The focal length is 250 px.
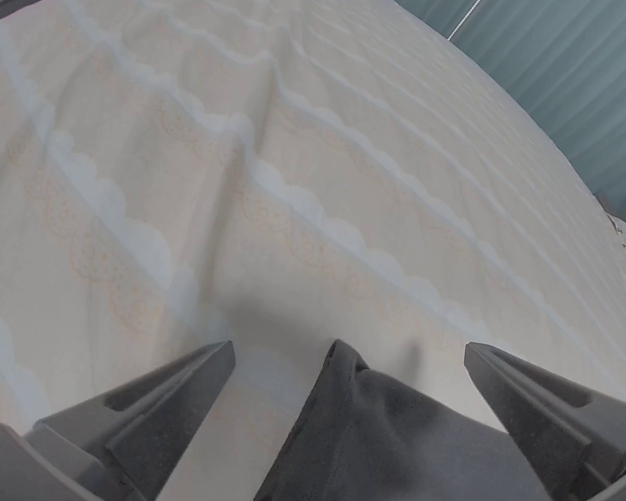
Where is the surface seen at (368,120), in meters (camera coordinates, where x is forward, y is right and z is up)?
(0.195, 0.046, 0.112)

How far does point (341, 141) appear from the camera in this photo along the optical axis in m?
0.17

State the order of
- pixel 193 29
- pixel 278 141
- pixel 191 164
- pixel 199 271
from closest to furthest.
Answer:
pixel 199 271 → pixel 191 164 → pixel 278 141 → pixel 193 29

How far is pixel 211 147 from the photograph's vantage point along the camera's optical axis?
5.16 inches

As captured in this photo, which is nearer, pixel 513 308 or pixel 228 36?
pixel 513 308

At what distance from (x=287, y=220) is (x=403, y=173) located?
0.349 feet

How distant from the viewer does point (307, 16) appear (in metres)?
0.26

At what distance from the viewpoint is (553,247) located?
25.1cm

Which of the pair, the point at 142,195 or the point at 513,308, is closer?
the point at 142,195

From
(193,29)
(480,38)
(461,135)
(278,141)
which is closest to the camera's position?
(278,141)

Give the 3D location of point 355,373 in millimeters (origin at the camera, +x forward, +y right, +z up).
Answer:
(107, 18, -56)

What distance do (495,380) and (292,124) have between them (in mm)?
179

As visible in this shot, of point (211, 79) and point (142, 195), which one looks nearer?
point (142, 195)

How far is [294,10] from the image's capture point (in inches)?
9.41

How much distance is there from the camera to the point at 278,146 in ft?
0.49

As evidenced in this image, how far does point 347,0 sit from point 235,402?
0.71 m

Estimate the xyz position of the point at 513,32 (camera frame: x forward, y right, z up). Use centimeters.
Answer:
(68.0, 91.7, 102.1)

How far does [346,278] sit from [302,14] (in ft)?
1.13

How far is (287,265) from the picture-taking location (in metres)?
0.12

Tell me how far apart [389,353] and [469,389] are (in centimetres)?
6.5

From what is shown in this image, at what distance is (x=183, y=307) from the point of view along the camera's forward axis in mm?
87

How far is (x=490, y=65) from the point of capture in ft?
2.82

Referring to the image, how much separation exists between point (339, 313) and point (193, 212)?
8.1 cm
